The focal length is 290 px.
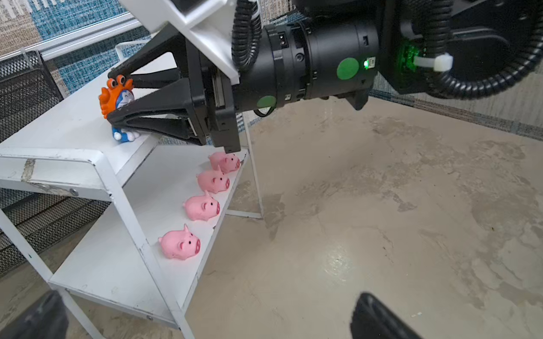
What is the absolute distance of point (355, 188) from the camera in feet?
2.11

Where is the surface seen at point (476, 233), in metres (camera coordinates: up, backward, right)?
(-0.091, -0.546, 0.315)

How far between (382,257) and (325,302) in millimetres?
121

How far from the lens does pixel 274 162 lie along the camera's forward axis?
73.9cm

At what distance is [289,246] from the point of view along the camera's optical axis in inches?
21.70

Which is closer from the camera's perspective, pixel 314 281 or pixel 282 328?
pixel 282 328

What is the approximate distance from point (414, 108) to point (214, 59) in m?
0.79

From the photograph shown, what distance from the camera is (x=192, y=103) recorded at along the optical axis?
181mm

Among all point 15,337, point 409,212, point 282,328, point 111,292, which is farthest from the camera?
point 409,212

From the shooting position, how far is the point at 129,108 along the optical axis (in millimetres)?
194

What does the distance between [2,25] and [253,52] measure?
1.782ft

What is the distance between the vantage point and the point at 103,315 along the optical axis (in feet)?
1.55

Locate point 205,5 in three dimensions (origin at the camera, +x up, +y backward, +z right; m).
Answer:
(0.079, -0.139, -0.035)

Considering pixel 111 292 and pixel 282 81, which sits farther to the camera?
pixel 111 292

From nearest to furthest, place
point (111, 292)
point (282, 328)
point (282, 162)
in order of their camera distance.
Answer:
point (111, 292) → point (282, 328) → point (282, 162)

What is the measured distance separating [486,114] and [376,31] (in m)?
0.74

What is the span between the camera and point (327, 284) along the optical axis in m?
0.49

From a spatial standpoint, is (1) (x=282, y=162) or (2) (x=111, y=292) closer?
(2) (x=111, y=292)

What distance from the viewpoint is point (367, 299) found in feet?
0.32

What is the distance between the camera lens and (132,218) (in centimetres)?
21.1

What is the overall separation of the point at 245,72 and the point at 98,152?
11.3cm

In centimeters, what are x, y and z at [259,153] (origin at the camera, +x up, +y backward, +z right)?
(4.3, -77.6, -4.1)

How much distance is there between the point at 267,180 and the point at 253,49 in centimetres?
51.5
